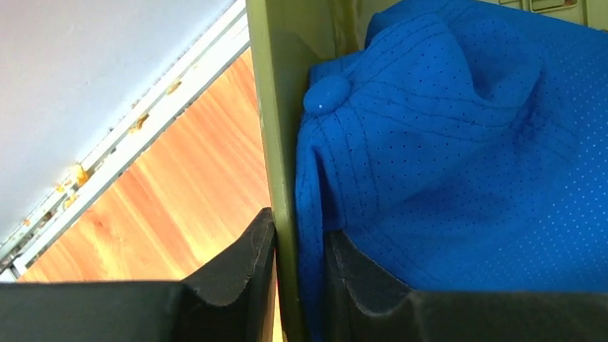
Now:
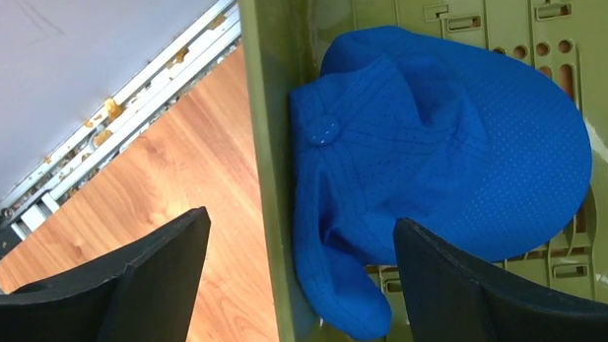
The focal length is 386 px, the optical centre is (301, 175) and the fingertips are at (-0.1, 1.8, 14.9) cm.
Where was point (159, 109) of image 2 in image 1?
[114, 179]
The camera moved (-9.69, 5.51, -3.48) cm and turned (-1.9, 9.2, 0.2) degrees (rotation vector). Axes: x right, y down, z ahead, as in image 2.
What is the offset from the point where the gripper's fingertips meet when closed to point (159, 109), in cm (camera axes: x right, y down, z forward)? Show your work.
In image 1: (114, 179)
Lens distortion: small
Without the rotation = (114, 179) rotated by (1.9, -9.2, -0.2) degrees = (30, 167)
Disparity in x = 30 - 159 = -129 px
Pixels from centre = 30 - 301 = -271 px
Depth = (focal length * move right - pixels from centre * move ahead) / disparity = (386 * (-9.69) - (-271) * (-3.48)) / (-129) = (-3740.34 - 943.08) / (-129) = -4683.42 / (-129) = 36.3 cm
Right of the camera ~ -13.5 cm
Down from the camera ~ -6.3 cm
Offset = (right, down, depth) - fingertips = (-13.5, -6.3, 36.3) - (-0.1, 1.8, 14.9) = (-13.4, -8.1, 21.4) cm
Between the fingers? no
